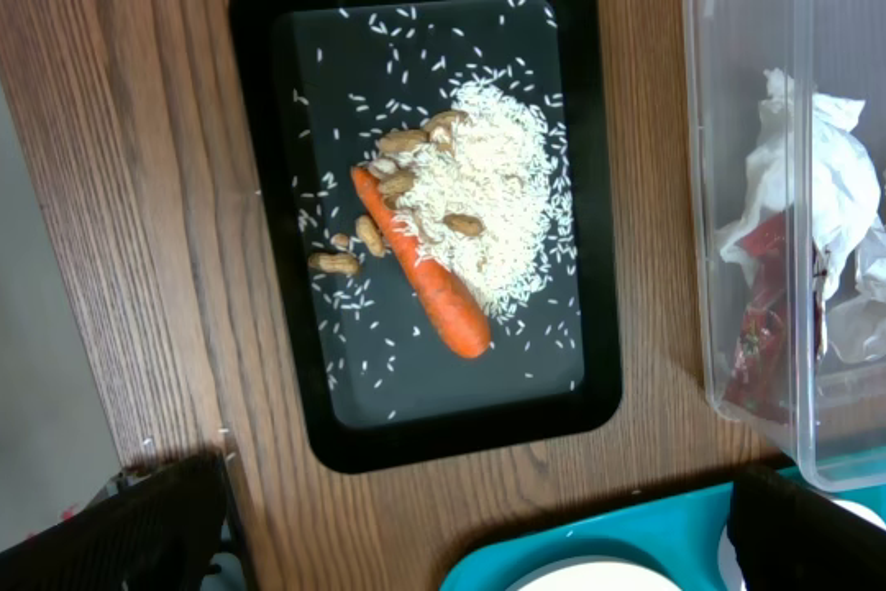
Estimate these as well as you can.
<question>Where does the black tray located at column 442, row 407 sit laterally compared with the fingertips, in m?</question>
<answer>0.024 to the left</answer>
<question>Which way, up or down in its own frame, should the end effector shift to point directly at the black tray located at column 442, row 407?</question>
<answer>down</answer>
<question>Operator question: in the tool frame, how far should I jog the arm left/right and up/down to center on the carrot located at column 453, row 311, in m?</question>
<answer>0.015 to the left and 0.072 down</answer>
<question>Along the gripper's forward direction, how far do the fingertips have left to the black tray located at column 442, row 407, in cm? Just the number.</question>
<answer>20.9</answer>
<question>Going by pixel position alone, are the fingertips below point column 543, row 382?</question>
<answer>yes</answer>
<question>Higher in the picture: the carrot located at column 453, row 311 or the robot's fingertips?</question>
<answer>the carrot located at column 453, row 311</answer>
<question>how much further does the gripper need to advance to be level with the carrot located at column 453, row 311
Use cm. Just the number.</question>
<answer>20.5</answer>
